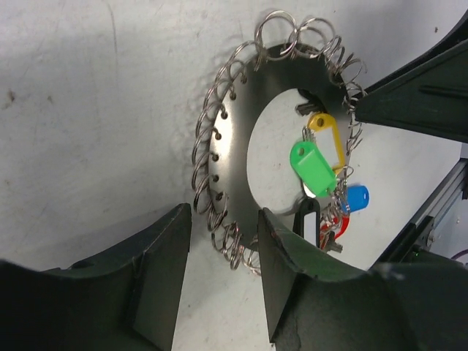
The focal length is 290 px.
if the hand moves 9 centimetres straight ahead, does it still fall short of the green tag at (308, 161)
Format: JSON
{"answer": false}
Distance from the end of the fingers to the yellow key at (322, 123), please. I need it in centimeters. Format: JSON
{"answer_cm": 11}
